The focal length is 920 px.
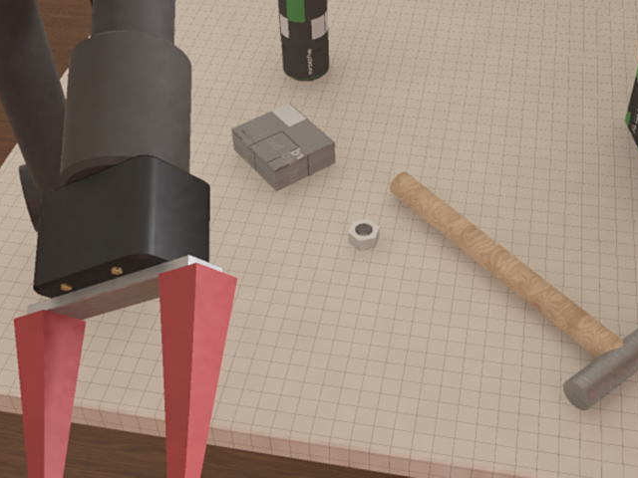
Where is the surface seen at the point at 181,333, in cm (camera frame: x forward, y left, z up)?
(38.8, 5.7, -3.9)

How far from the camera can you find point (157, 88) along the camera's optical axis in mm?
446

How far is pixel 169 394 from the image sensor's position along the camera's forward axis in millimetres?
385

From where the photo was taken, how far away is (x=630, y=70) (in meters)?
1.032

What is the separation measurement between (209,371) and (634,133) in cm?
68.4

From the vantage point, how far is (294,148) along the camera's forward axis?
910 mm

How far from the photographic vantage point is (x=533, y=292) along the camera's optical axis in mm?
778

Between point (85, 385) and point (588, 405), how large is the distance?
15.70 inches

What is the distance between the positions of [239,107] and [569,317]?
439mm

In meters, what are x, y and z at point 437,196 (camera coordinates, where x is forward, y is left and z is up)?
(0.862, -0.110, 0.040)

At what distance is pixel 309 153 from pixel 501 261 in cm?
22.3

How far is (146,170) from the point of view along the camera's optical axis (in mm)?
415

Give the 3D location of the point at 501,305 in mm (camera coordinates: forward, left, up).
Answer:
(797, -158, -57)

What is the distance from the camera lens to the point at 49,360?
439mm

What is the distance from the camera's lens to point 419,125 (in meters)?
0.975

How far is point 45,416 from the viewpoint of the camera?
429 mm

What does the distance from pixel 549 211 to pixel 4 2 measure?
53.3 centimetres

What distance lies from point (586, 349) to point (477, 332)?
3.52 inches
